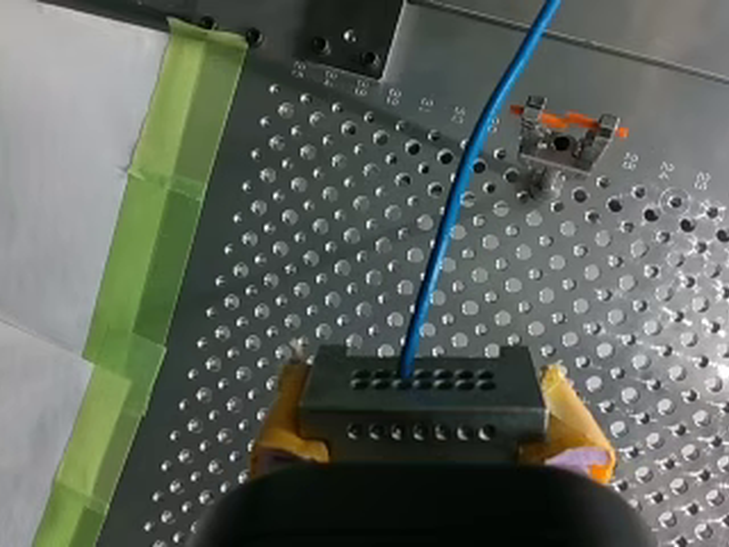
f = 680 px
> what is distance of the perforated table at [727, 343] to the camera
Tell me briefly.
The depth is 0.366 m.
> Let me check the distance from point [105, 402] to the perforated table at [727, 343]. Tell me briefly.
That's roughly 0.372 m.
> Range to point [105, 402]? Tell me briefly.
Depth: 0.441 m.
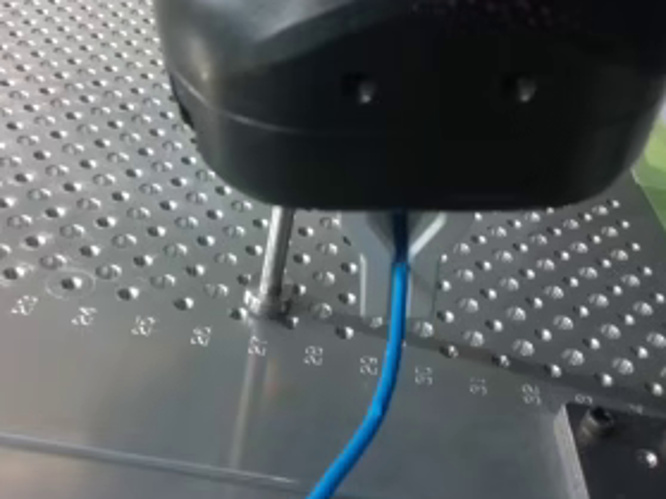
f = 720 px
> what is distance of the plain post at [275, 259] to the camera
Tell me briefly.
The depth is 0.257 m.
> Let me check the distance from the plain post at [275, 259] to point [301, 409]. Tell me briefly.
That's roughly 0.055 m.
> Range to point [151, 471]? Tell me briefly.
Depth: 0.206 m.
